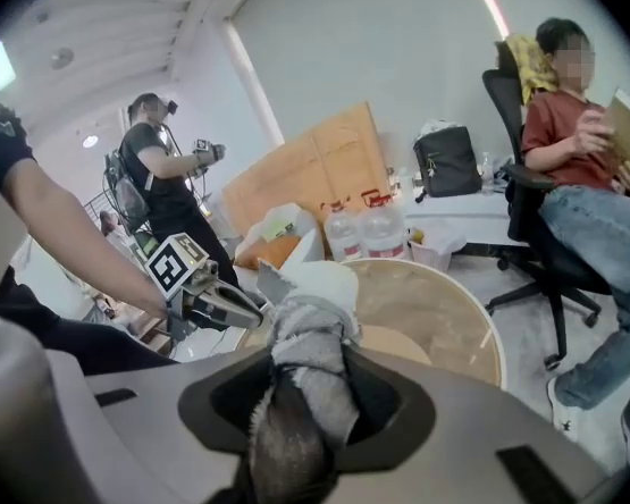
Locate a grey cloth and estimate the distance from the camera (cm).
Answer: <305, 324>, 9.3 cm
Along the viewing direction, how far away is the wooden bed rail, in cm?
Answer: The camera can't see the wooden bed rail from here.
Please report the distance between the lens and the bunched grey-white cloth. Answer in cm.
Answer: 8.3 cm
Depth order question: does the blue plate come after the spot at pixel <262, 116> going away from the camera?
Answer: I don't see any blue plate in this image.
